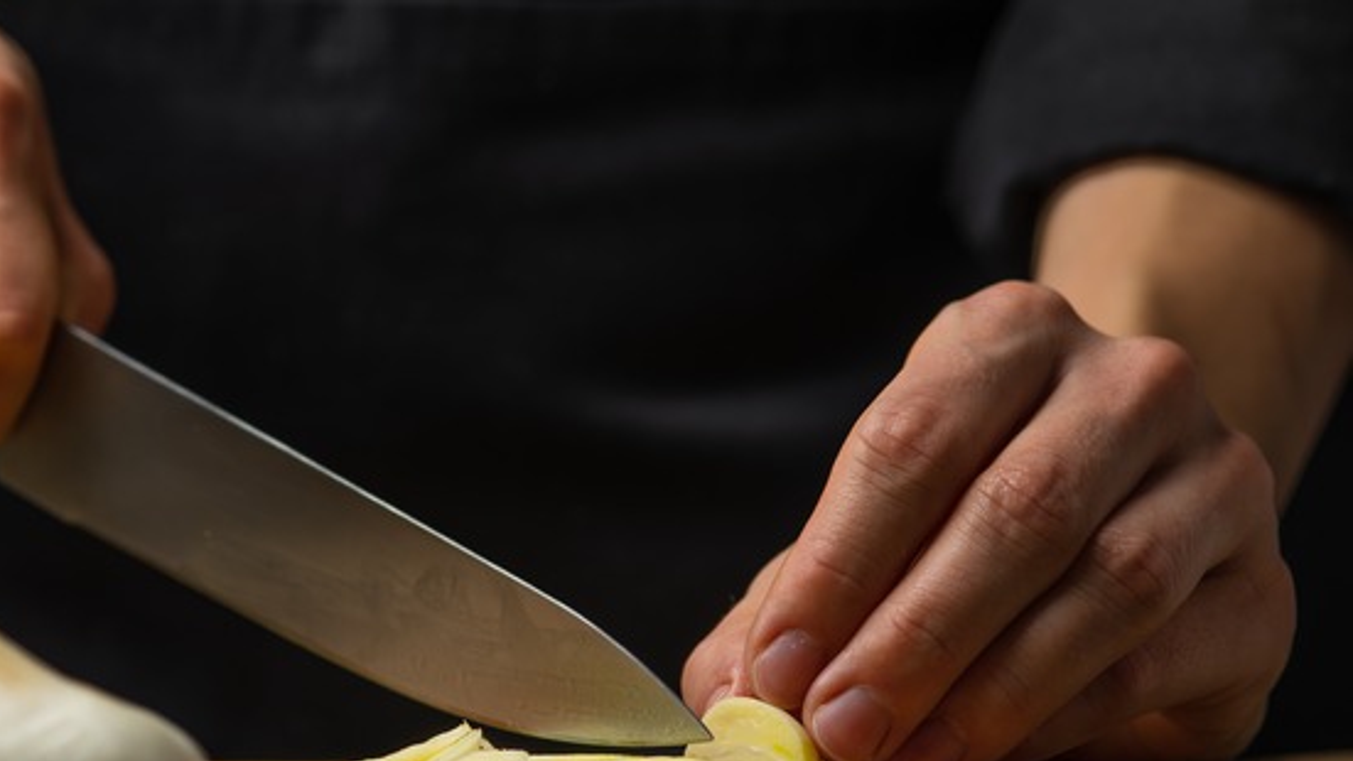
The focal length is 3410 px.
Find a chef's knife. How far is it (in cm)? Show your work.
Location: (320, 556)
Edges: (30, 403), (688, 742)
Size in pixels = sqrt((688 - 30)^2 + (742 - 403)^2) = 740 px
Real size ≈ 15.5 cm
Distance from the camera = focal length * real size / size in pixels = 3410 * 15.5 / 740 = 71.4 cm
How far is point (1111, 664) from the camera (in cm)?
68.7
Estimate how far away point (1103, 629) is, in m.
0.673
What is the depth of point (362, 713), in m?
0.936
